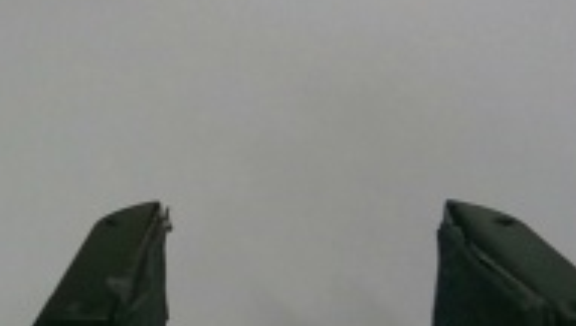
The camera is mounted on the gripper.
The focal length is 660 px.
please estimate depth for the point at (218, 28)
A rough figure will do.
~21 cm.
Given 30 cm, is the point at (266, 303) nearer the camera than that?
Yes.
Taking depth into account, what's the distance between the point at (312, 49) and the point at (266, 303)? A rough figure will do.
~9 cm.
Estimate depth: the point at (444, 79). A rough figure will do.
~19 cm.
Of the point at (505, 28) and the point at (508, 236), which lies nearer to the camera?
The point at (508, 236).
